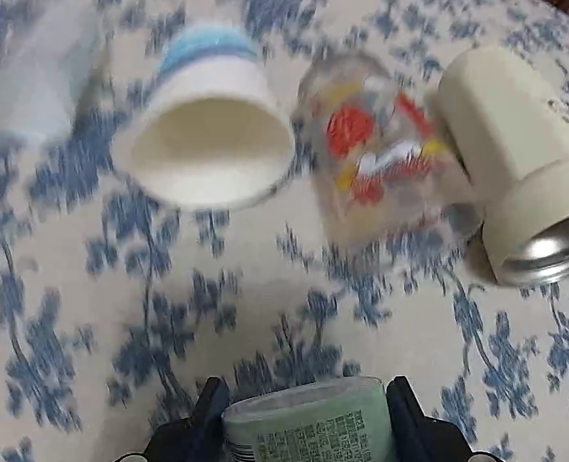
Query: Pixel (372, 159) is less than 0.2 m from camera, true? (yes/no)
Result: Yes.
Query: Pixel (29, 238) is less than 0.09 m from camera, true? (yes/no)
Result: No.
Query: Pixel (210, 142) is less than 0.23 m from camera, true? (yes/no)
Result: Yes.
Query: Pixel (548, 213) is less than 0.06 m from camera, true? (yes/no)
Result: No.
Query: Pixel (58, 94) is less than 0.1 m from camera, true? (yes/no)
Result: No.
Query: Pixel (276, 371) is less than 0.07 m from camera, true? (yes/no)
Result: No.
